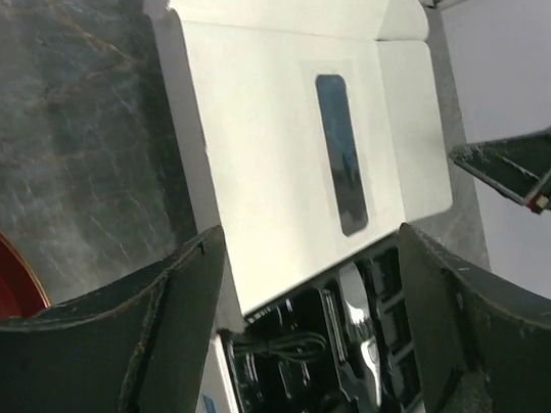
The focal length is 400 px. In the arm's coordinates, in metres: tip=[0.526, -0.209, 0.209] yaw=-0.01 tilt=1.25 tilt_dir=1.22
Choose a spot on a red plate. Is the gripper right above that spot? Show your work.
Red plate: at (13, 293)
Going straight down, the gripper lands at: (119, 254)
Offset right in the picture ≈ -0.060 m
Offset up in the picture ≈ -0.025 m
Picture right, in the arm's axes = (cos(yaw), sin(yaw)) = (cos(-0.01), sin(-0.01)) = (1.000, -0.010)
Picture up, in the arm's axes = (-sin(yaw), cos(yaw)) = (0.010, 1.000)
Move = offset right × picture right + offset up × picture up = -0.060 × (1.000, -0.010) + (-0.025) × (0.010, 1.000) = (-0.060, -0.024) m
Goal = tip + move = (0.526, -0.209) + (-0.060, -0.024) = (0.466, -0.233) m
Distance to move = √((-0.060)² + (-0.024)²) = 0.065 m
Lined up (within 0.02 m)? 0.065 ≥ 0.02, so no
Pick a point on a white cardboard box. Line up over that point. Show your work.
White cardboard box: at (256, 15)
Going straight down, the gripper lands at: (119, 254)
Offset right in the picture ≈ 0.057 m
Offset up in the picture ≈ 0.184 m
Picture right, in the arm's axes = (cos(yaw), sin(yaw)) = (cos(-0.01), sin(-0.01)) = (1.000, -0.010)
Picture up, in the arm's axes = (-sin(yaw), cos(yaw)) = (0.010, 1.000)
Move = offset right × picture right + offset up × picture up = 0.057 × (1.000, -0.010) + 0.184 × (0.010, 1.000) = (0.059, 0.183) m
Goal = tip + move = (0.526, -0.209) + (0.059, 0.183) = (0.585, -0.026) m
Distance to move = √(0.059² + 0.183²) = 0.192 m
Lined up before moving (within 0.02 m)? 0.192 ≥ 0.02, so no
